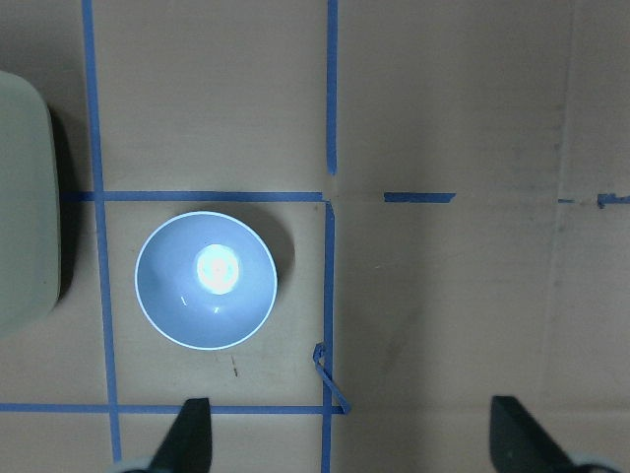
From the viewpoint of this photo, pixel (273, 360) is 506 mm away.
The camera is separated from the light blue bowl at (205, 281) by 490 mm.
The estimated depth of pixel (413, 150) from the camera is 466 mm.
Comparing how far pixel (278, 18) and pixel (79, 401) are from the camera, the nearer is pixel (278, 18).
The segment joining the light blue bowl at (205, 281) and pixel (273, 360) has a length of 115 mm.
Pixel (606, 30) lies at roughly 447 mm from the camera.
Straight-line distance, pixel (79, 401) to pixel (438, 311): 413 mm.
